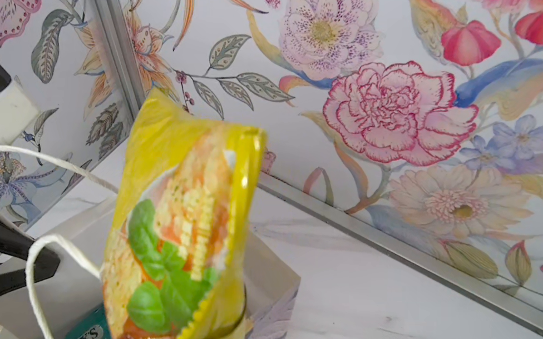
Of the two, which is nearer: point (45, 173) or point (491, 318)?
point (491, 318)

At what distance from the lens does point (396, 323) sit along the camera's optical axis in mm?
477

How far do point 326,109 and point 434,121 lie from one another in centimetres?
12.4

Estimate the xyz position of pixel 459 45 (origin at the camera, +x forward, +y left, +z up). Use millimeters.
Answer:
(404, -166, 105)

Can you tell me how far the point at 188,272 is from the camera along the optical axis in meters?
0.080

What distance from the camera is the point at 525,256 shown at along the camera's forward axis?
1.634ft

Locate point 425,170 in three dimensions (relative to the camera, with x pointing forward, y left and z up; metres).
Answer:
(0.499, -0.176, -0.004)

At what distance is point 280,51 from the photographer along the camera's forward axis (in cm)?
50.2

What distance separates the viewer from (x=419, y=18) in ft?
1.331

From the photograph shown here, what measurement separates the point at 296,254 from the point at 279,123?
0.597 ft

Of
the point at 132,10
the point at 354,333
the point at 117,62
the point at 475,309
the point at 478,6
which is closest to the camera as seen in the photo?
the point at 478,6

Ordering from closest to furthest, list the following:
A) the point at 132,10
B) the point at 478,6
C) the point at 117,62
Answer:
the point at 478,6, the point at 132,10, the point at 117,62

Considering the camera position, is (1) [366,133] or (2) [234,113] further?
(2) [234,113]

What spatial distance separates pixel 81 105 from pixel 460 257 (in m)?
0.622

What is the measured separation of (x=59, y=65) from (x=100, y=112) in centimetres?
12.3

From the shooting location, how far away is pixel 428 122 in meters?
0.464

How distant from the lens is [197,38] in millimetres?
555

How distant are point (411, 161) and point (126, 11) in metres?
0.471

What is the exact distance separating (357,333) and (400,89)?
26.8cm

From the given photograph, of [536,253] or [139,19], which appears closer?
[536,253]

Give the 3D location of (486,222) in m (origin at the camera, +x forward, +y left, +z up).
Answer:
(0.498, -0.242, -0.061)

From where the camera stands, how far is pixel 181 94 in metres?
0.648

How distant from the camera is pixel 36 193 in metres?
0.596
